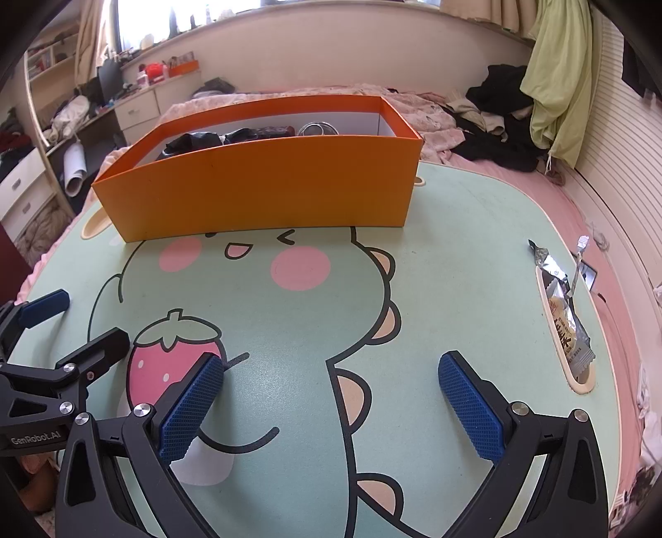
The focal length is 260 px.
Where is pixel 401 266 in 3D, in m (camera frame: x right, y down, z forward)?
(0.043, -0.009, 0.152)

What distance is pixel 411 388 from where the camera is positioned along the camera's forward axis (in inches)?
4.18

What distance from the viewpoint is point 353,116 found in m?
0.212

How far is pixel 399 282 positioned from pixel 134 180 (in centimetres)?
18.7

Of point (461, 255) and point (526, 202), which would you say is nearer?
point (461, 255)

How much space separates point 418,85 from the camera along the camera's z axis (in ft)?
3.131

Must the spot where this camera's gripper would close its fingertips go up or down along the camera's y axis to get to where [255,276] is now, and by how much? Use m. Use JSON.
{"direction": "up", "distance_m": 0.039}

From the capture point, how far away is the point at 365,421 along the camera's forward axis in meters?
0.097

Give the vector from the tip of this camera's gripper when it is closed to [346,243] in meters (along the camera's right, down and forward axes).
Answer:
(0.009, -0.061, 0.036)

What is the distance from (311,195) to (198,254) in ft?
0.287

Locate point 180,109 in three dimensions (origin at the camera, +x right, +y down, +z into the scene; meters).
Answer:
(-0.551, -0.631, 0.655)

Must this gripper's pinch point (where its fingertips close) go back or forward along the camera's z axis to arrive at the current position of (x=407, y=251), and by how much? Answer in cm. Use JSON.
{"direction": "forward", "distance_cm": 3.1}

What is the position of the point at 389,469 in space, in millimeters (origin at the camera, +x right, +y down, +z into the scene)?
(25, 78, 83)

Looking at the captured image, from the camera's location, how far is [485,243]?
16.7 cm

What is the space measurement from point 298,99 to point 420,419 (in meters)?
0.266

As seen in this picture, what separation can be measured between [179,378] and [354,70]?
141.9 centimetres

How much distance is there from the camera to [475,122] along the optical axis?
0.824m

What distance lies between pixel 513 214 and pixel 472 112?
1050 millimetres

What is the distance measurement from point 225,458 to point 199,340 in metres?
0.063

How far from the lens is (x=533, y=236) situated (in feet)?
0.573

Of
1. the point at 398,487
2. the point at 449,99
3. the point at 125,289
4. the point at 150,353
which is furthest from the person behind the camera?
the point at 449,99

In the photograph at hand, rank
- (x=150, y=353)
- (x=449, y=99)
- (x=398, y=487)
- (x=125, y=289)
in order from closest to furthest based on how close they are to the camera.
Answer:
1. (x=398, y=487)
2. (x=150, y=353)
3. (x=125, y=289)
4. (x=449, y=99)

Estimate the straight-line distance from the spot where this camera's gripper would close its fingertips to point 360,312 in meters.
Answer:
0.025

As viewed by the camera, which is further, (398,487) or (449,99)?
(449,99)

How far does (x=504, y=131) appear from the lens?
0.762 metres

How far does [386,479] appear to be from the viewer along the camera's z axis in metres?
0.080

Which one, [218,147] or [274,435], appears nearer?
[274,435]
